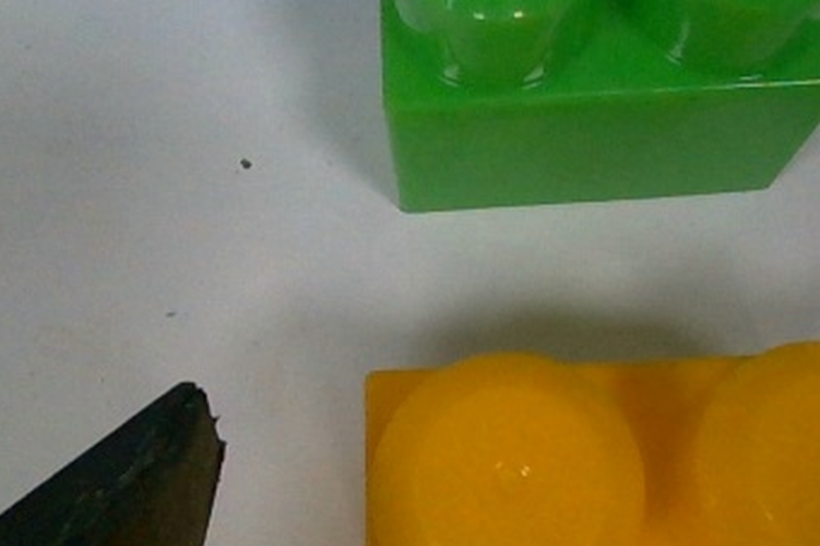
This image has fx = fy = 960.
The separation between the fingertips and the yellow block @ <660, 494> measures 10 mm.
